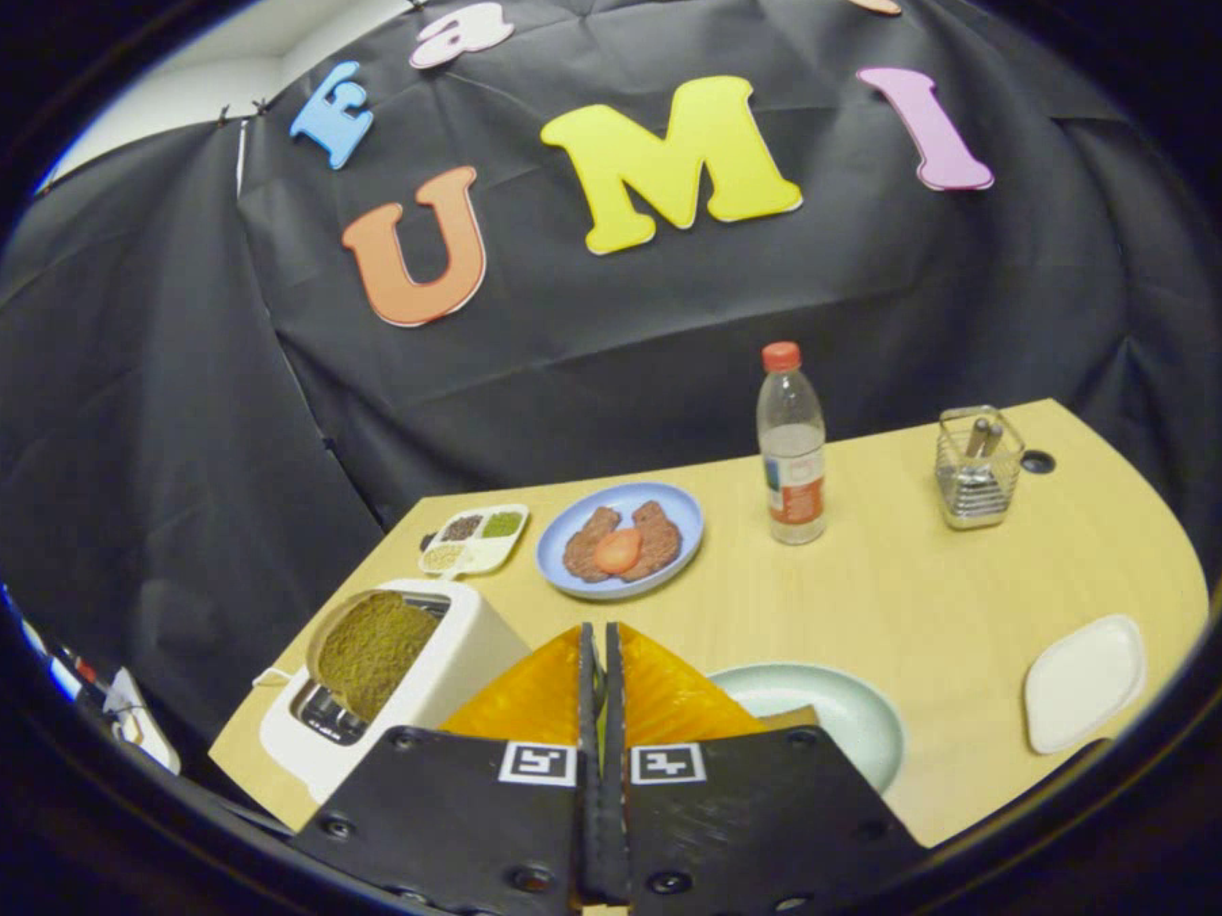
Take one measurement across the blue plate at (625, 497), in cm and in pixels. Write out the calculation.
Physical size ≈ 20.8 cm
Edge pixels: (540, 569), (702, 515)
Apparent size = √((702 - 540)² + (569 - 515)²) = 171 px
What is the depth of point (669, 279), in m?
0.66
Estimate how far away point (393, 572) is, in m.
0.60
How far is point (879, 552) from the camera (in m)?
0.38
